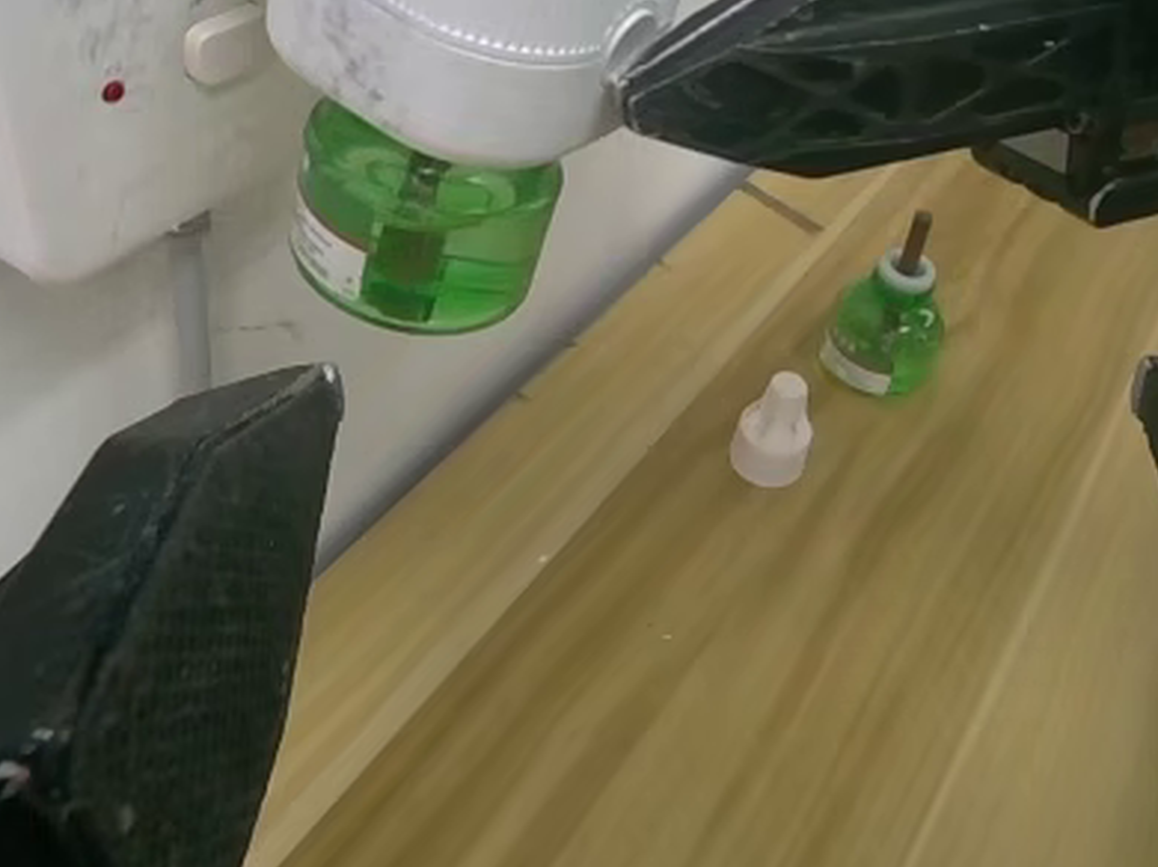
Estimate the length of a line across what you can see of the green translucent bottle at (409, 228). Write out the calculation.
Physical span ≈ 3.8 cm
Edges: (302, 199), (537, 264)
Apparent span = √((537 - 302)² + (264 - 199)²) = 244 px
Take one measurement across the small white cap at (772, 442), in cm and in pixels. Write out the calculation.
Physical span ≈ 4.2 cm
Edges: (756, 485), (798, 374)
Apparent span = √((798 - 756)² + (485 - 374)²) = 119 px
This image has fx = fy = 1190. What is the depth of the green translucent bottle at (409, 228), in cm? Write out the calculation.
Depth = focal length × physical span / apparent span = 1190 × 3.8 / 244 = 18.5 cm
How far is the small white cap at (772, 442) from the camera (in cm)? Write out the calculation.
Depth = focal length × physical span / apparent span = 1190 × 4.2 / 119 = 42.0 cm
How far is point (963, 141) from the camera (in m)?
0.165
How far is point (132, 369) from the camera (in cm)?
25.1
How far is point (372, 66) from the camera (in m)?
0.158
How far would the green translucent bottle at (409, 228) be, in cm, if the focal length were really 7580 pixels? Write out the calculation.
Depth = focal length × physical span / apparent span = 7580 × 3.8 / 244 = 118.0 cm
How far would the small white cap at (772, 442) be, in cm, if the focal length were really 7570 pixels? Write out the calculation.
Depth = focal length × physical span / apparent span = 7570 × 4.2 / 119 = 267.2 cm
